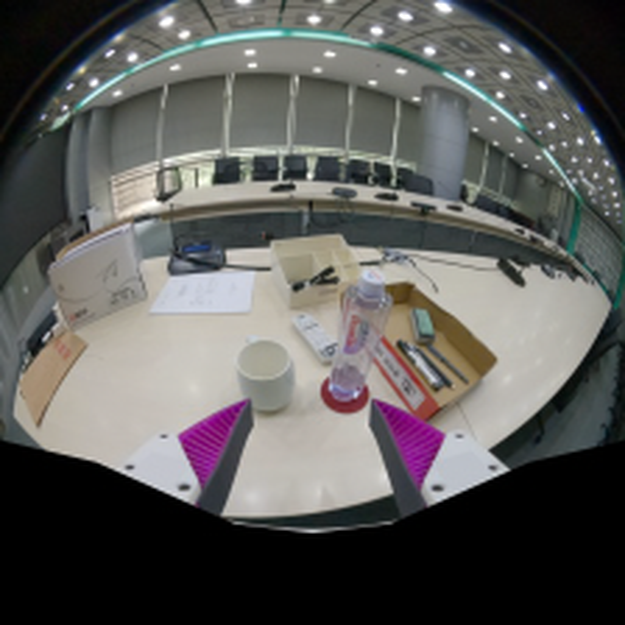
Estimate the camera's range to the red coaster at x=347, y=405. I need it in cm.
40.6 cm
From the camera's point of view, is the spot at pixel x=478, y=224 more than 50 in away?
yes
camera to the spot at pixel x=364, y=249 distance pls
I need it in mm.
961 mm
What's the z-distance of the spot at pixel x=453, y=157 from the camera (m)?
3.116 m
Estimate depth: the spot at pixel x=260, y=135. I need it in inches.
154.1 in
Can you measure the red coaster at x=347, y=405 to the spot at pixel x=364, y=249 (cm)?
71.0 cm
